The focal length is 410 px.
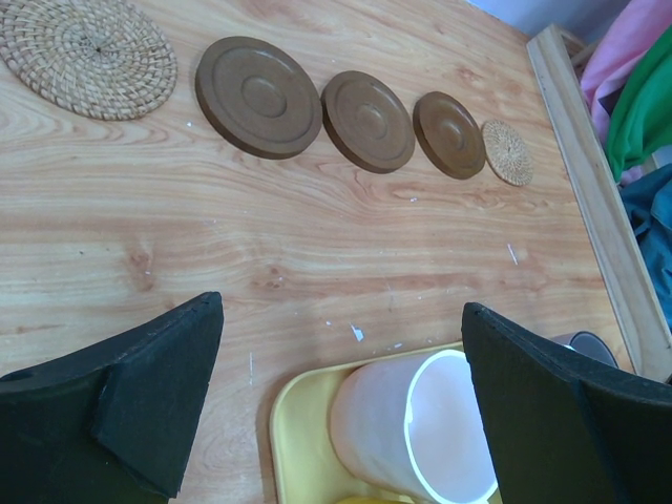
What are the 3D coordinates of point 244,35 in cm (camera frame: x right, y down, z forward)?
(-8.7, -19.6, 36.1)

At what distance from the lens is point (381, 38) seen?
473mm

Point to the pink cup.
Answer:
[410,431]

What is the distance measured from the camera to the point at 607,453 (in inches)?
2.63

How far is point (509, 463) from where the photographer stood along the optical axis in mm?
105

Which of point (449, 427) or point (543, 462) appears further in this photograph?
point (449, 427)

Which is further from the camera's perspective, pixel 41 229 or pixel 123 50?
pixel 123 50

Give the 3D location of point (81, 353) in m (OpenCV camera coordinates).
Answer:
(-0.058, 0.022, 0.090)

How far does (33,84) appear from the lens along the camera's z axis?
251 millimetres

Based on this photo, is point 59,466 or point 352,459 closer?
point 59,466

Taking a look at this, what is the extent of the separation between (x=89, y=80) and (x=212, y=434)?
24.4 centimetres

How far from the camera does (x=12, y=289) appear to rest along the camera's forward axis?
0.715 ft

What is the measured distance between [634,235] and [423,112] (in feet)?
1.36

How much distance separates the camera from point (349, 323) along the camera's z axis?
1.084 feet

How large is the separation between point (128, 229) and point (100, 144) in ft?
0.20

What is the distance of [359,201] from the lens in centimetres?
37.7

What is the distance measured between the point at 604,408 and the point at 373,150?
13.82 inches

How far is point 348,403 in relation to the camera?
274 millimetres
